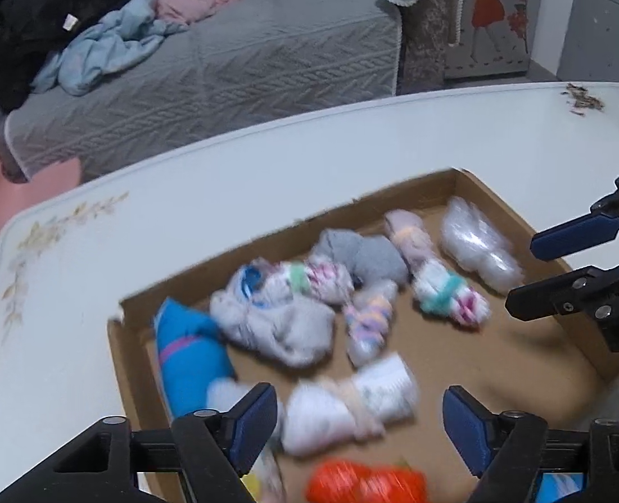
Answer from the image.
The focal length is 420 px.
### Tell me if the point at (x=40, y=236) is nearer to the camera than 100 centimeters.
Yes

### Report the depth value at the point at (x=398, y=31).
About 99.9 centimeters

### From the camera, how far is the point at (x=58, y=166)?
About 95.0 centimeters

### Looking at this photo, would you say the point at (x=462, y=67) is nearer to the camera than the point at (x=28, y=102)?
No

